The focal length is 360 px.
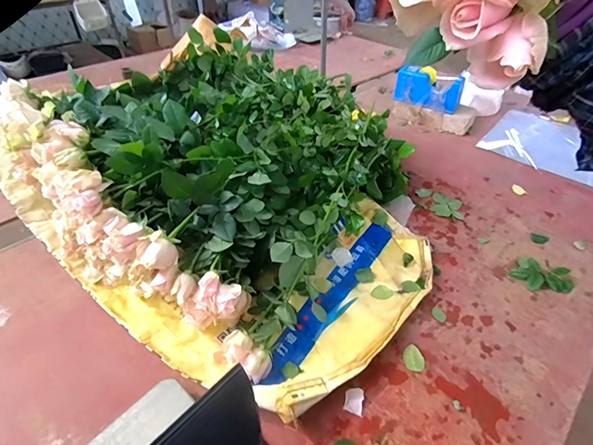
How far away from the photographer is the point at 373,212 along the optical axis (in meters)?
0.777

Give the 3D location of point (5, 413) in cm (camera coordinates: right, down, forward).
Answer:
(-40.7, 26.8, 49.7)

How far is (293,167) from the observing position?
727 mm

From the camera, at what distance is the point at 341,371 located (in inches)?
20.15

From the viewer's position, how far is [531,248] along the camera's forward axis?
2.431 ft

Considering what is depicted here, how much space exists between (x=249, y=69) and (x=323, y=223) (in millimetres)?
482

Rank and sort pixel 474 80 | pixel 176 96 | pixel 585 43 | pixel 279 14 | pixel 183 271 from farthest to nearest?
pixel 279 14 > pixel 176 96 > pixel 183 271 > pixel 585 43 > pixel 474 80

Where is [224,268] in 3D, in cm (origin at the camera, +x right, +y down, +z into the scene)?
(-11.2, 7.2, 55.3)

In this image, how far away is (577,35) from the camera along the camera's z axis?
0.263 meters

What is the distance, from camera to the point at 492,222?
31.33 inches

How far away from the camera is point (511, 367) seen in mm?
552

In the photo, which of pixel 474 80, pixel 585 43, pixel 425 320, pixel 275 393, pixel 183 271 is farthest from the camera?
pixel 425 320

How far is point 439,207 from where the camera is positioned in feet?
2.714

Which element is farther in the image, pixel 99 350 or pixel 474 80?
pixel 99 350

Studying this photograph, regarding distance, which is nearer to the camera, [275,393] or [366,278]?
[275,393]

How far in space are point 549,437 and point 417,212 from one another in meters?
0.463

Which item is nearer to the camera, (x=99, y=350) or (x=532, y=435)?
(x=532, y=435)

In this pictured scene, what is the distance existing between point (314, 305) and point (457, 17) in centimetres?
47.2

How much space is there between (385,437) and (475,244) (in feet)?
1.458

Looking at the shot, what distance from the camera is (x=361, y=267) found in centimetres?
67.8

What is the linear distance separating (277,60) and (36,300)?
1.316 m

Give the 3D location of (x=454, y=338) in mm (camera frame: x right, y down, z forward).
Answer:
(261, 192, 587)

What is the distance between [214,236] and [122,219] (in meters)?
0.133
